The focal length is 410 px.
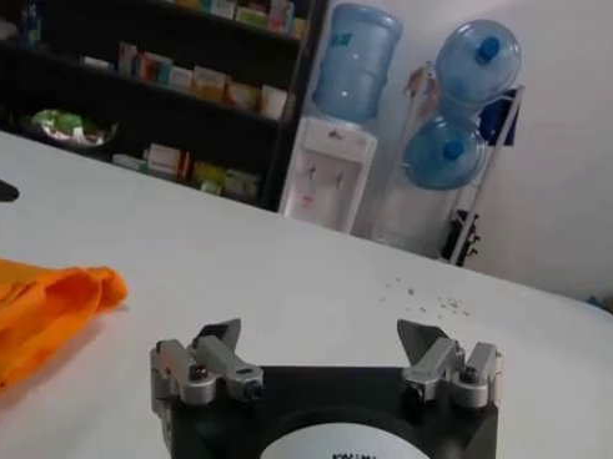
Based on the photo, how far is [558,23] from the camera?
1650 millimetres

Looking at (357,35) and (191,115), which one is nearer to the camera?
(357,35)

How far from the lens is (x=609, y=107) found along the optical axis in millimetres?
1723

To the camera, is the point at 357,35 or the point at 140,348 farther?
the point at 357,35

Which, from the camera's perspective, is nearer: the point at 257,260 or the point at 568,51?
the point at 257,260

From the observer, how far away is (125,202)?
547 mm

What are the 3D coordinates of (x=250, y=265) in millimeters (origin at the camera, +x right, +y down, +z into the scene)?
(-66, 41, 473)

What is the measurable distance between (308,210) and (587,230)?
131.5cm

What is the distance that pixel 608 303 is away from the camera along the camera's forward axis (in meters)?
1.978

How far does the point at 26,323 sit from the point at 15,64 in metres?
2.254

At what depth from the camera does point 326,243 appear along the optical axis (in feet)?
1.979

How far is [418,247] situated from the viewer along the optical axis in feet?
6.652

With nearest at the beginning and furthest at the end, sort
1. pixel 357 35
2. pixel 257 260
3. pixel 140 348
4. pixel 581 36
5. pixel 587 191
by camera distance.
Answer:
pixel 140 348
pixel 257 260
pixel 357 35
pixel 581 36
pixel 587 191

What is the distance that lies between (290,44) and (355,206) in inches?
28.51

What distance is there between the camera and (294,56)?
5.815ft

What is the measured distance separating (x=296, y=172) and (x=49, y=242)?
1.222 meters

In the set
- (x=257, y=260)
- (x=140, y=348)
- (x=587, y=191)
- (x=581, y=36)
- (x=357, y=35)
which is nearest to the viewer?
(x=140, y=348)

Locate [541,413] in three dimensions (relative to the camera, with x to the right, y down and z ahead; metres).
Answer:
(0.204, 0.160, 0.355)

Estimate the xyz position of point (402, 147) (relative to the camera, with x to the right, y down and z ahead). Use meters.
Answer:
(0.366, -0.313, 1.575)

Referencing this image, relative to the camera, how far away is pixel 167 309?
0.352 m

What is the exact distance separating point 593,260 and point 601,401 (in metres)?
1.876

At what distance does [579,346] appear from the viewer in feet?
1.653

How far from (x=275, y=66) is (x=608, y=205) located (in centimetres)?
161.9
